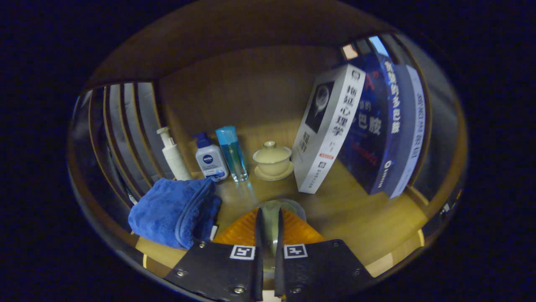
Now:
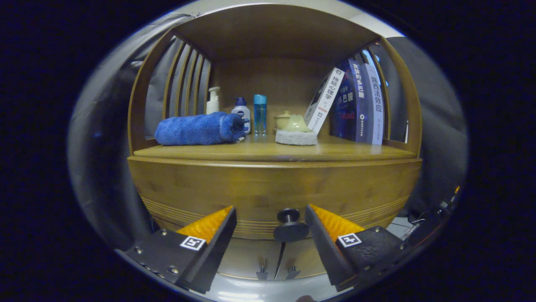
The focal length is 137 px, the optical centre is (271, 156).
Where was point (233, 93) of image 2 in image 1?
[192, 119]
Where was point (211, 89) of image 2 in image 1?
[160, 132]
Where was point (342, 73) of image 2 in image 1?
[362, 75]
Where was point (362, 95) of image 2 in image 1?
[396, 129]
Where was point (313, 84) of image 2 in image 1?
[305, 85]
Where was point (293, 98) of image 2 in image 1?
[278, 111]
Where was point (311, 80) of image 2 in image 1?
[301, 76]
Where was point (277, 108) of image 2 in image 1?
[255, 129]
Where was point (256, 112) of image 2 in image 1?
[227, 154]
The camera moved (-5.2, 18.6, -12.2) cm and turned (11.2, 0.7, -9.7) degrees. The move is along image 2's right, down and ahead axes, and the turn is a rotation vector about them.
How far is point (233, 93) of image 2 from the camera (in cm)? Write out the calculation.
In image 1: (192, 119)
Lens distortion: too large to triangulate
Estimated depth ~ 44.8 cm
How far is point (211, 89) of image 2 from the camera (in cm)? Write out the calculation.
In image 1: (160, 132)
Lens distortion: too large to triangulate
Estimated depth ~ 36.1 cm
